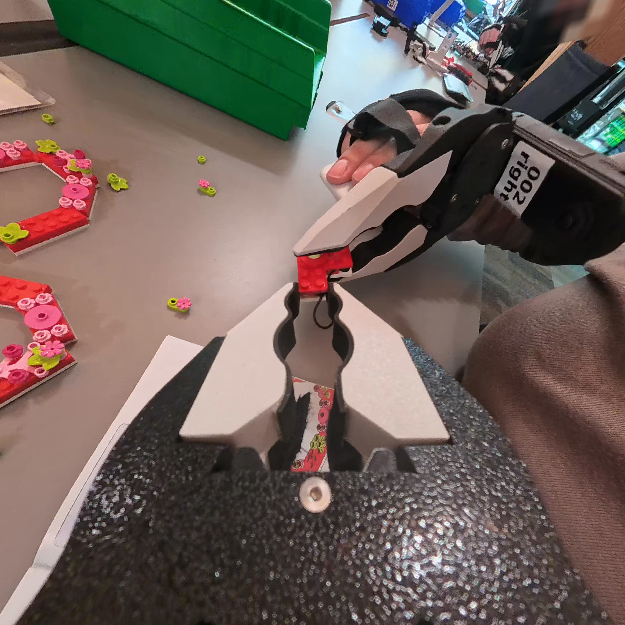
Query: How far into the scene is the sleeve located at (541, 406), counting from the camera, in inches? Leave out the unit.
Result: 6.8
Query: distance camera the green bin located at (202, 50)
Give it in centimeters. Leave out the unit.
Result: 28.2
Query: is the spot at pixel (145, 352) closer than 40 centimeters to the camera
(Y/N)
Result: Y
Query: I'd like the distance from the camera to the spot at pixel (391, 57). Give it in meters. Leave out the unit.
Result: 0.872
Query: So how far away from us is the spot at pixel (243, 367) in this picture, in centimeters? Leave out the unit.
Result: 8.3
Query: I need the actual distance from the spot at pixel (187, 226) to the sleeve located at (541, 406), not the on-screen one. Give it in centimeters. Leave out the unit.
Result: 30.5
